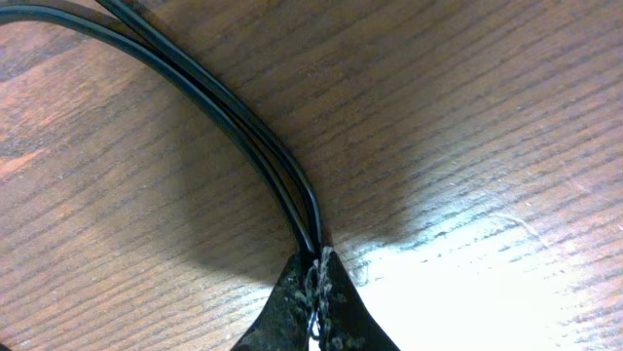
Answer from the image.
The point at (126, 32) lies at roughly 86 millimeters from the camera.
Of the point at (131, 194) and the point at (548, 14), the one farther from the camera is the point at (131, 194).
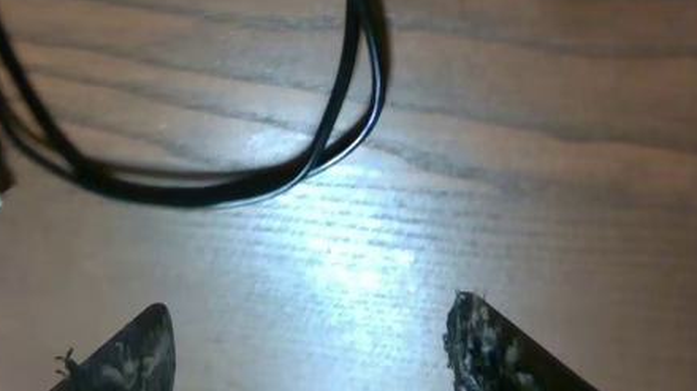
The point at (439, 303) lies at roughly 204 millimeters from the camera.
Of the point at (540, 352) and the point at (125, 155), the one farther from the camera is the point at (125, 155).
